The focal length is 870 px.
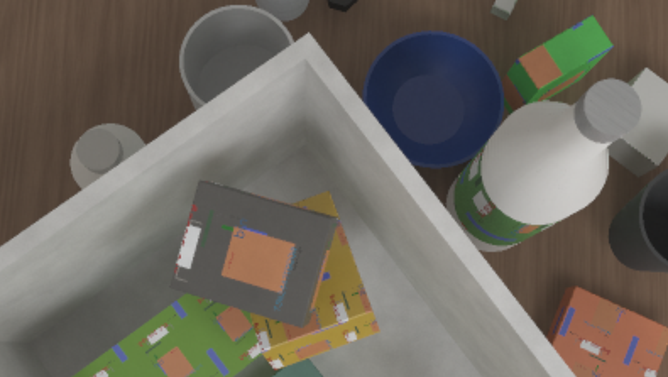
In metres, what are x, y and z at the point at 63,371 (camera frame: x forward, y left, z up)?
(0.701, 0.217, -0.147)

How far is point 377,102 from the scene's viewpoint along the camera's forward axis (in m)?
0.739

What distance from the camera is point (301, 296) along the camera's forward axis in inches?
20.81

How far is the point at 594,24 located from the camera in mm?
684

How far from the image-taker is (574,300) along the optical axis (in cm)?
70.0

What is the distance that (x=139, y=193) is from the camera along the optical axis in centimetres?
54.8

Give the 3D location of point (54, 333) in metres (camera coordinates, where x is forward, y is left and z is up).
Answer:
(0.706, 0.225, -0.117)

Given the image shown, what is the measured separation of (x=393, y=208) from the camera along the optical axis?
23.15 inches

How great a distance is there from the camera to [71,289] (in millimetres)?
647

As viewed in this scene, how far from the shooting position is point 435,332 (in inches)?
28.20

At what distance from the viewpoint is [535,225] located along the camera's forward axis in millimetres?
590

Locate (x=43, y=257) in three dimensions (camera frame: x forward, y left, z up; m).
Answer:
(0.532, 0.176, -0.042)
